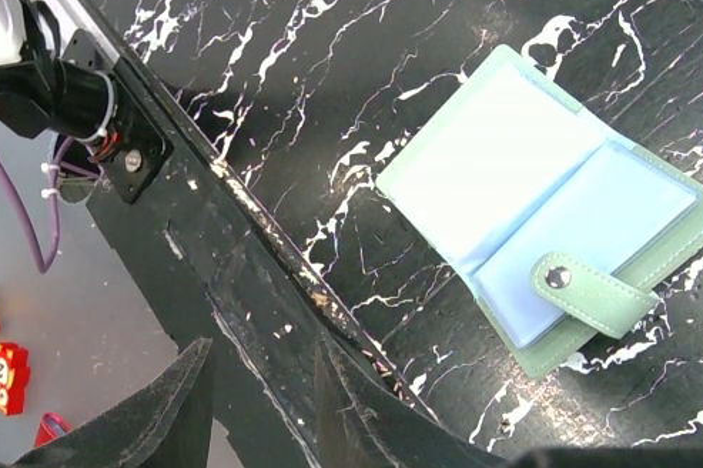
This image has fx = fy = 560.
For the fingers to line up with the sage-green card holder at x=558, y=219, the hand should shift 142 millimetres right.
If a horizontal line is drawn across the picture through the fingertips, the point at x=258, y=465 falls below it.
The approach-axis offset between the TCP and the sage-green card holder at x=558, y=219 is 117 millimetres.
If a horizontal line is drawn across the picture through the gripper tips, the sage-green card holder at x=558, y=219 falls above it.
